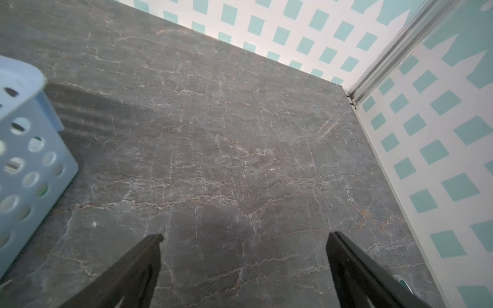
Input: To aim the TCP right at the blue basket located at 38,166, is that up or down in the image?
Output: Up.
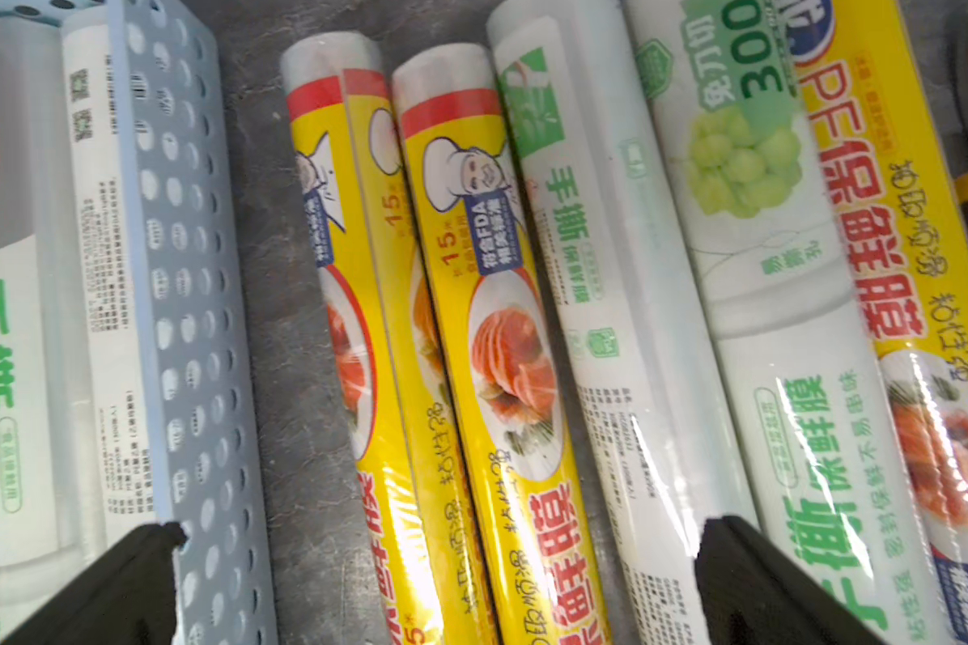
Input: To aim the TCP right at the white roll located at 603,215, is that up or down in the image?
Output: Up.
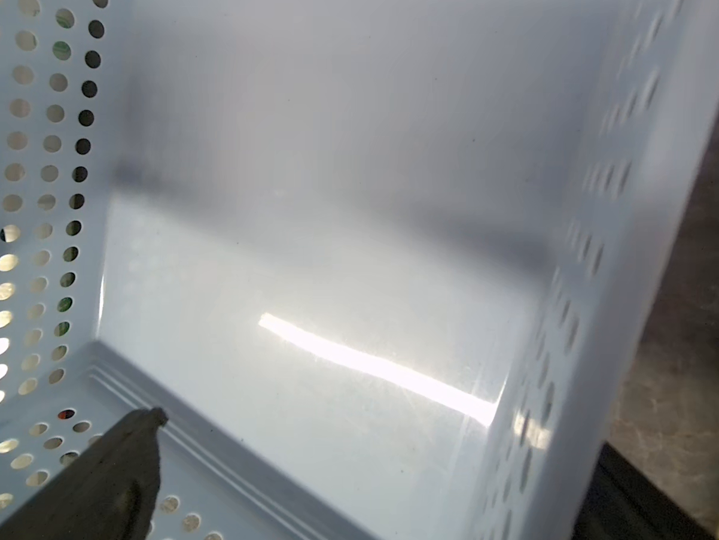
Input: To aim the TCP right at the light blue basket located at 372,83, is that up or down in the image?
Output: Up.
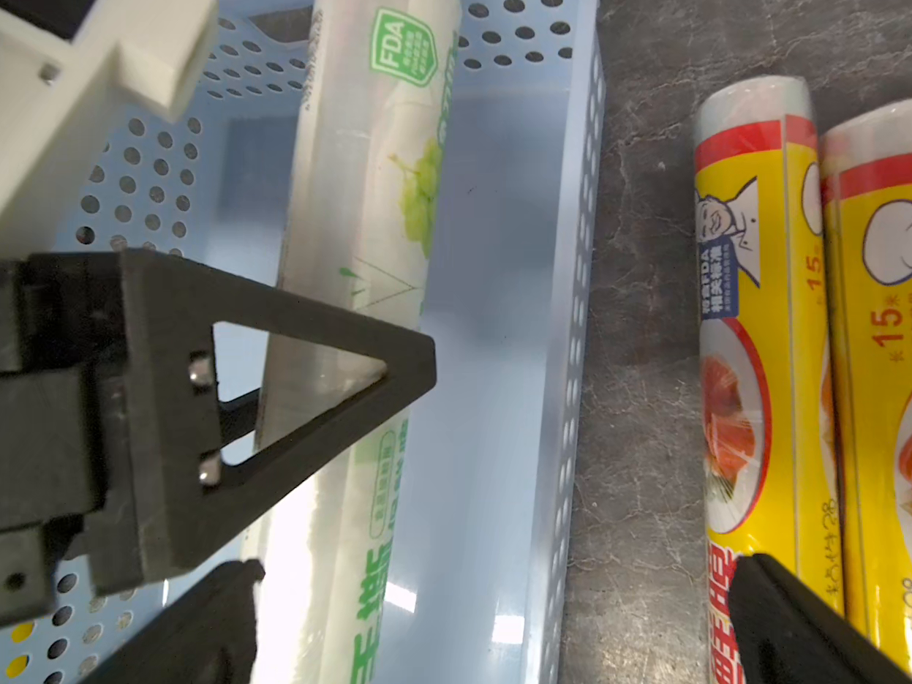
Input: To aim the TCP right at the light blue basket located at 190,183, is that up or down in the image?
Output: Up.
